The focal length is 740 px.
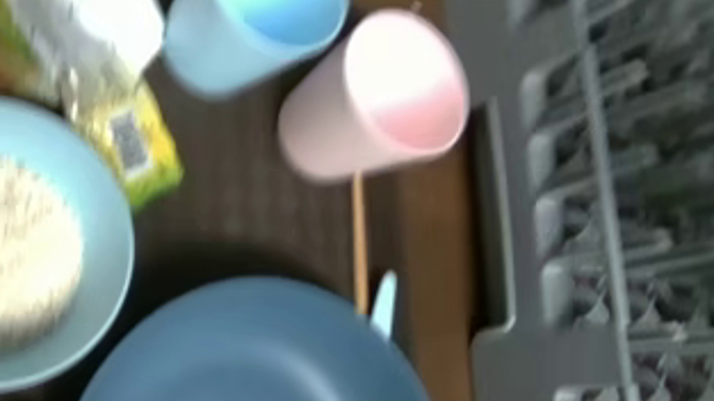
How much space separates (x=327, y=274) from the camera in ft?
1.391

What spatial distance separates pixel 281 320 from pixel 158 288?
0.064 meters

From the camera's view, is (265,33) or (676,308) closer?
(265,33)

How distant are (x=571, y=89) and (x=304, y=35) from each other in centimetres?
17.3

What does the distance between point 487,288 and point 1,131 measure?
1.033 ft

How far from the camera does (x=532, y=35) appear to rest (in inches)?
18.84

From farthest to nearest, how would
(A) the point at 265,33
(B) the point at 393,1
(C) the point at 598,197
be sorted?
1. (B) the point at 393,1
2. (C) the point at 598,197
3. (A) the point at 265,33

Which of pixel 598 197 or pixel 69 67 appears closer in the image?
pixel 69 67

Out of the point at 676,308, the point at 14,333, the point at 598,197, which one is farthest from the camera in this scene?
the point at 676,308

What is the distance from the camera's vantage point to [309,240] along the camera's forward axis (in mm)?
423

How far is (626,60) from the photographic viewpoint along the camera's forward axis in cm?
64.0

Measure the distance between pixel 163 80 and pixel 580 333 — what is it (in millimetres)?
262

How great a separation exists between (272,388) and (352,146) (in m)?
0.131

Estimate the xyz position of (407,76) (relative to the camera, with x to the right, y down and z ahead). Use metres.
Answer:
(0.024, -0.065, 0.404)

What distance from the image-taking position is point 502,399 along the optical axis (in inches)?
17.82

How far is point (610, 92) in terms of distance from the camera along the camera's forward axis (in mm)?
598

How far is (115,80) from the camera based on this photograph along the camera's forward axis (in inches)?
13.42

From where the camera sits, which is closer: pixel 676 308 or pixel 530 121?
pixel 530 121

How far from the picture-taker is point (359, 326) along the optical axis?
14.66 inches

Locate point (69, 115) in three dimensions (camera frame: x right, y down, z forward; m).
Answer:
(-0.131, -0.040, 0.324)

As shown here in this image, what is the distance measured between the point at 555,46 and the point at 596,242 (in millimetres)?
119

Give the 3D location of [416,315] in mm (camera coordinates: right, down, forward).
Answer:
(33, 69, 459)

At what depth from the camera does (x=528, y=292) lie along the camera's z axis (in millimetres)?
451
